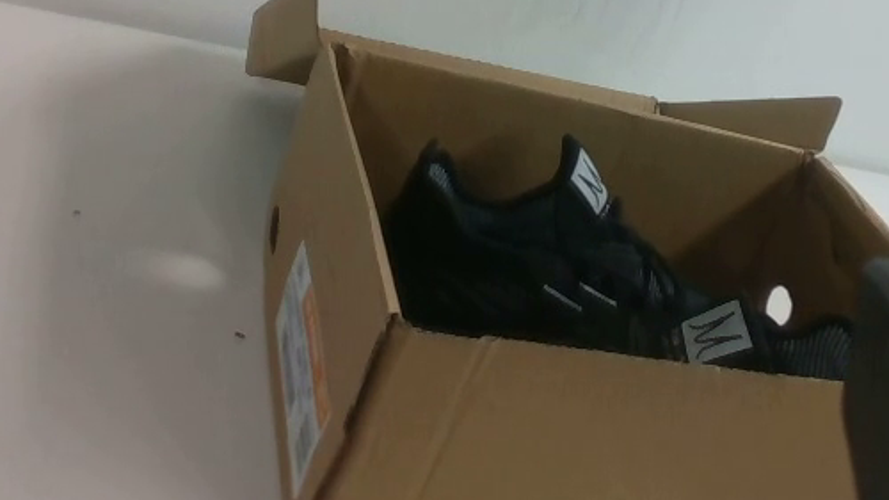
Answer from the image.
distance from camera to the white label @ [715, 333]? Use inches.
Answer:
20.6 in.
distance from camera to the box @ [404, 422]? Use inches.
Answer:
15.5 in.
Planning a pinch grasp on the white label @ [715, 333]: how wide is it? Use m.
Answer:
0.031 m.
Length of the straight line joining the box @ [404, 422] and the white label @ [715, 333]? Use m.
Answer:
0.187 m.
